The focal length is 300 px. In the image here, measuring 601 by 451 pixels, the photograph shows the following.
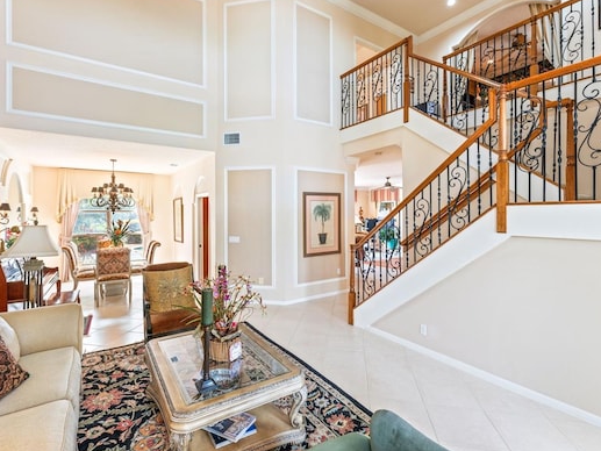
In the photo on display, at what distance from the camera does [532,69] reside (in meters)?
4.37

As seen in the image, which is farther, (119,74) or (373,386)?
(119,74)

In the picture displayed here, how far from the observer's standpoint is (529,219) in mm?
2516

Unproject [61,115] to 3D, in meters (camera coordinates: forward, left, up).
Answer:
(3.96, 3.32, 1.52)

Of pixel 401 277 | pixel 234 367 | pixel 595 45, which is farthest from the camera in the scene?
pixel 595 45

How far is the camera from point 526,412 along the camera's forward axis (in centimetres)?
238

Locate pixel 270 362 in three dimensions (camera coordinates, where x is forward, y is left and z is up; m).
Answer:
(2.12, 0.22, -0.96)

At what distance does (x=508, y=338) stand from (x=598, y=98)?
10.6 ft

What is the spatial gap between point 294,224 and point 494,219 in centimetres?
315

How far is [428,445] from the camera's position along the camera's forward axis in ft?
3.60

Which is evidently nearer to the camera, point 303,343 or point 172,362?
point 172,362

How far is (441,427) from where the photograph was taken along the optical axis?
220 cm

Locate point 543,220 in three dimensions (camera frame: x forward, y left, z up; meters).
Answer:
(2.44, -1.91, 0.04)

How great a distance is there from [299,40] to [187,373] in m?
5.52

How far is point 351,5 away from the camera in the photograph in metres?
5.92

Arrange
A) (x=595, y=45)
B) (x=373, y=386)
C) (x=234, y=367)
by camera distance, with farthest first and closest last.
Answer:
(x=595, y=45) > (x=373, y=386) > (x=234, y=367)

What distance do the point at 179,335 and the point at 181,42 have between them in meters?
4.76

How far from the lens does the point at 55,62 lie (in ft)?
12.8

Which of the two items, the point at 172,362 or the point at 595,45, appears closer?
the point at 172,362

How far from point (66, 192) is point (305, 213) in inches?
241

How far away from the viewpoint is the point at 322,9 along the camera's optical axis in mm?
5563

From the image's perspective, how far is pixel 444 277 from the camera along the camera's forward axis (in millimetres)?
3079

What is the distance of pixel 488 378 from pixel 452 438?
963mm
